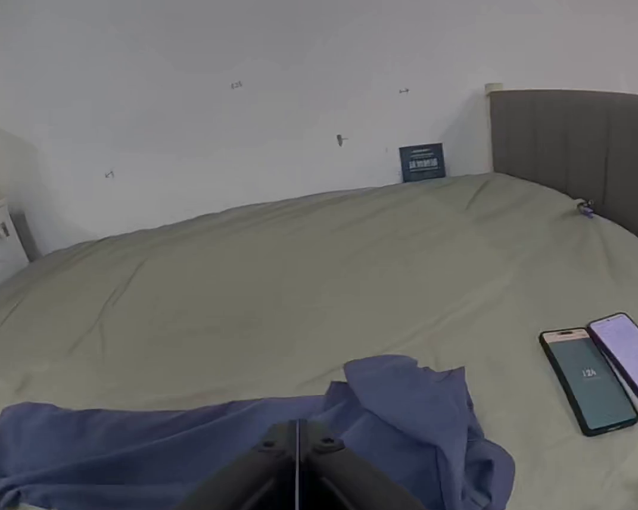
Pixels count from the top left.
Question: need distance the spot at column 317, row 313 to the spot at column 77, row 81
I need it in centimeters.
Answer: 144.9 cm

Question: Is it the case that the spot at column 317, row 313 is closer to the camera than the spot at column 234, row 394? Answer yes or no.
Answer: no

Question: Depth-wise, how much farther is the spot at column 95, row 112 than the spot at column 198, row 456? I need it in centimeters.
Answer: 86.7 cm

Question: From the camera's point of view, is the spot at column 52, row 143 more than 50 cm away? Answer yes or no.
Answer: yes

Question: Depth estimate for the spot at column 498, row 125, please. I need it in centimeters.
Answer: 105.4 cm

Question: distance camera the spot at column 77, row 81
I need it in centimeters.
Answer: 108.4 cm

